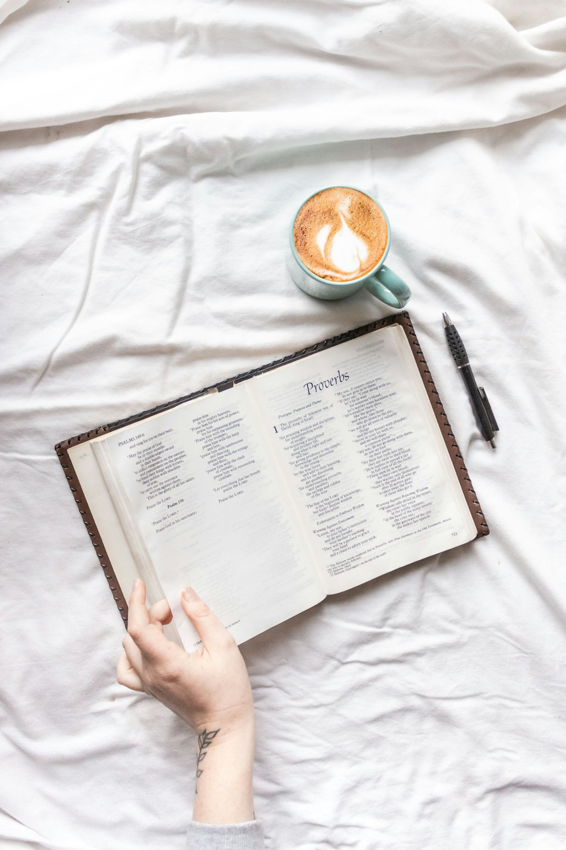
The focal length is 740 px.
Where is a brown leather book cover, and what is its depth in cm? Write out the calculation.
Location: (249, 375)
Opposite edges: (72, 487), (435, 392)
Apparent span = √((435 − 72)² + (487 − 392)²) = 375 px
Actual span ≈ 35.5 cm
Depth = focal length × actual span / apparent span = 740 × 35.5 / 375 = 70.1 cm
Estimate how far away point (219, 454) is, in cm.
67.8
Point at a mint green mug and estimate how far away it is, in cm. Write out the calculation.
Location: (343, 289)
Opposite edges: (287, 246), (410, 294)
Apparent span = √((410 − 287)² + (294 − 246)²) = 132 px
Actual span ≈ 11.7 cm
Depth = focal length × actual span / apparent span = 740 × 11.7 / 132 = 65.6 cm
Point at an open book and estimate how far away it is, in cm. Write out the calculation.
Location: (280, 482)
Opposite edges: (90, 534), (449, 435)
Apparent span = √((449 − 90)² + (534 − 435)²) = 372 px
Actual span ≈ 34.7 cm
Depth = focal length × actual span / apparent span = 740 × 34.7 / 372 = 69.0 cm
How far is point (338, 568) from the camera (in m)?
0.696
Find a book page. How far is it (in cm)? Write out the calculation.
Location: (362, 457)
Opposite edges: (327, 350), (403, 564)
Apparent span = √((403 − 327)² + (564 − 350)²) = 227 px
Actual span ≈ 21.5 cm
Depth = focal length × actual span / apparent span = 740 × 21.5 / 227 = 70.1 cm
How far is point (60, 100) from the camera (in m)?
0.677
